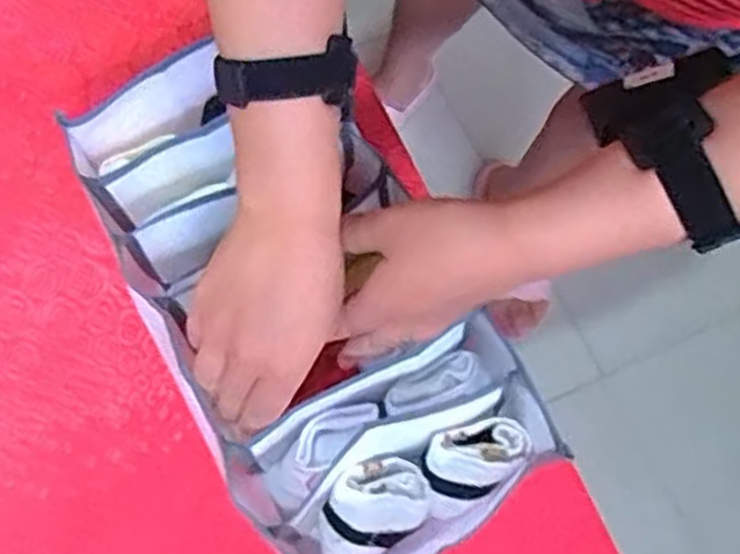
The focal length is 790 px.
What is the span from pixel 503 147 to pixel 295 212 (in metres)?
0.779

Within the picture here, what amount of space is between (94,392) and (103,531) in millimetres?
96

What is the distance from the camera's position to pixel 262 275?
1.358 ft

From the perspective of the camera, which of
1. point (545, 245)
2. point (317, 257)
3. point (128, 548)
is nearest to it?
point (545, 245)

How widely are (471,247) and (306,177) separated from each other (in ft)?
0.294

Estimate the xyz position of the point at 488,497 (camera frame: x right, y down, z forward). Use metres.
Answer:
(0.074, 0.138, 0.521)

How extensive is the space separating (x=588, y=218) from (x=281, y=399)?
0.196 meters

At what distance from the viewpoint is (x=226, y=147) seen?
0.548 m

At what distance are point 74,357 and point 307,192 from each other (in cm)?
28.1

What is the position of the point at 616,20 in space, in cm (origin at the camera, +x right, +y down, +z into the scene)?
(19.4, -20.4, 62.1)

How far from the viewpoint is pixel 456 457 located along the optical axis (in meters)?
0.509

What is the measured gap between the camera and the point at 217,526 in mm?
551

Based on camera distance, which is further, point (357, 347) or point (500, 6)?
point (500, 6)

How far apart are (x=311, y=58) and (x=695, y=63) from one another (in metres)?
0.186

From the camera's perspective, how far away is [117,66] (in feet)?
2.160

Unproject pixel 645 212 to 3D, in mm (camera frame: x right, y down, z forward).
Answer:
(119, -29, 351)

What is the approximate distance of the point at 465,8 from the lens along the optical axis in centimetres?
91.8

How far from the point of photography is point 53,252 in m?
0.609

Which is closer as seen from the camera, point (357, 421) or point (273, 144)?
point (273, 144)

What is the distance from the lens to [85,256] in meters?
0.607

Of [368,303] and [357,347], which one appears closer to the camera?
[368,303]

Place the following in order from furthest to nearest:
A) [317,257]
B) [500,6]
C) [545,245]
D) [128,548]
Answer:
[500,6], [128,548], [317,257], [545,245]

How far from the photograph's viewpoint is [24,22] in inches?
26.48
